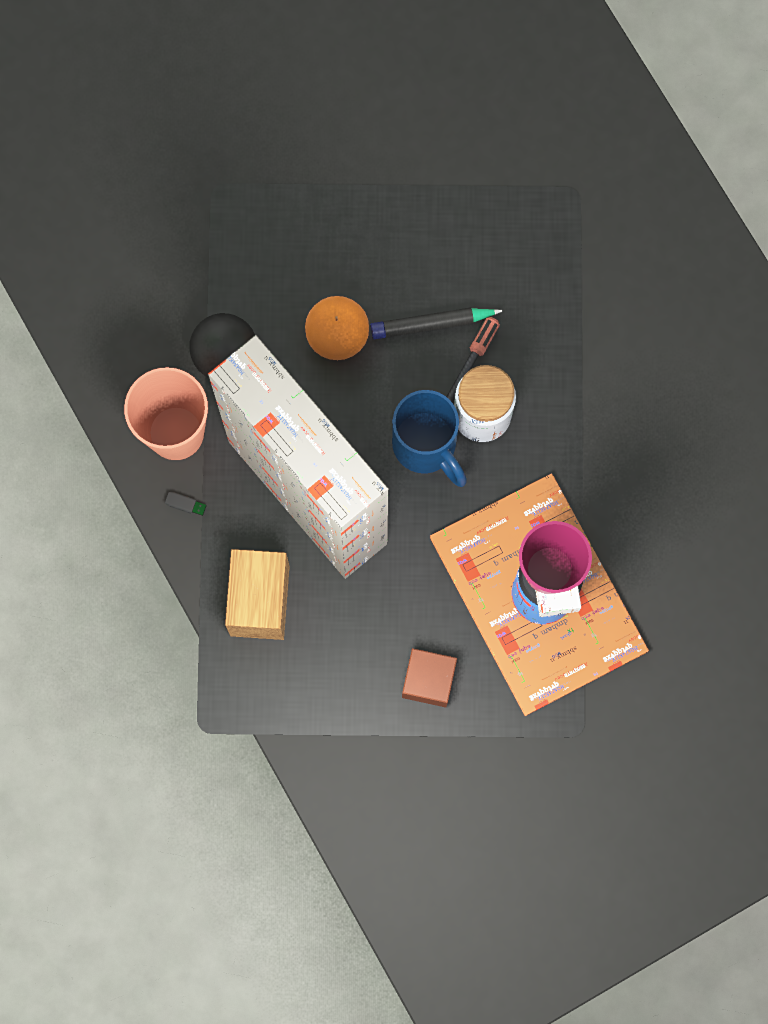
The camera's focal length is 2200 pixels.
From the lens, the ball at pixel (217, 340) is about 2.33 m away.
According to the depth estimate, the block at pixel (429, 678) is 2.28 m from the camera.
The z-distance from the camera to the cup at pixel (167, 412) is 2.38 m.
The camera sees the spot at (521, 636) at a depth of 2.33 m.
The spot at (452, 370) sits 2.40 m from the camera.
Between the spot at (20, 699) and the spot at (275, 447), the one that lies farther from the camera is the spot at (20, 699).
